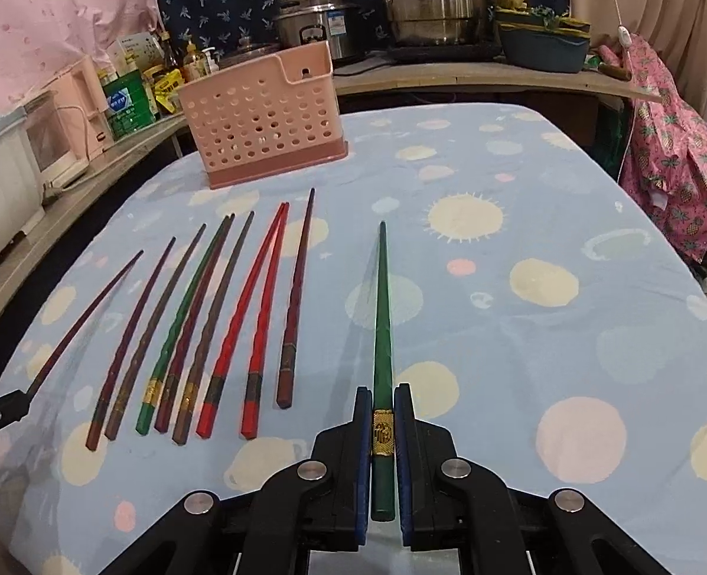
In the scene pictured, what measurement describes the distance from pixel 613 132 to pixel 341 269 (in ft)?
2.915

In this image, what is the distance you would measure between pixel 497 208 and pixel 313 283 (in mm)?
164

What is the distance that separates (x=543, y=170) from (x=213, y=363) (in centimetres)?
34.5

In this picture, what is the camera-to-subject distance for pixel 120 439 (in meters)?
0.188

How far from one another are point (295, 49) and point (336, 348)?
1.248ft

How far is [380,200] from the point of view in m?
0.326

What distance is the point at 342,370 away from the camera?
199 mm

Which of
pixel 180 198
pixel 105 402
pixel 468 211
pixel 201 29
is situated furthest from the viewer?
pixel 201 29

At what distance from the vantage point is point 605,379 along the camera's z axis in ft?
0.507

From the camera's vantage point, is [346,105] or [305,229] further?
[346,105]

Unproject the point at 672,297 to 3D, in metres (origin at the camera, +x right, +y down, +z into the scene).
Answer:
(0.215, 0.003, 0.178)

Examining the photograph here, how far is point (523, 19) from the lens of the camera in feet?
1.904

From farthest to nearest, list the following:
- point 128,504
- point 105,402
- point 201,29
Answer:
point 201,29 → point 105,402 → point 128,504

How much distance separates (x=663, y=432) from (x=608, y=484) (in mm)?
44

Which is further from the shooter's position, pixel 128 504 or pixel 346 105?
pixel 346 105

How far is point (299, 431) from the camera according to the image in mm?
175

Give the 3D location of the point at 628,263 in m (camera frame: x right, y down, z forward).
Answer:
(0.197, -0.021, 0.209)

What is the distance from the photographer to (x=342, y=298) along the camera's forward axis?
0.791 feet

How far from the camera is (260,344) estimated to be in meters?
0.220

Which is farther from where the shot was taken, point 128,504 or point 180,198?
point 180,198

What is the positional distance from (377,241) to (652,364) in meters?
0.211

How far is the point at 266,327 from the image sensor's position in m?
0.233

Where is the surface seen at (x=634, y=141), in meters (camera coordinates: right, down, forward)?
(0.692, -0.385, 0.668)
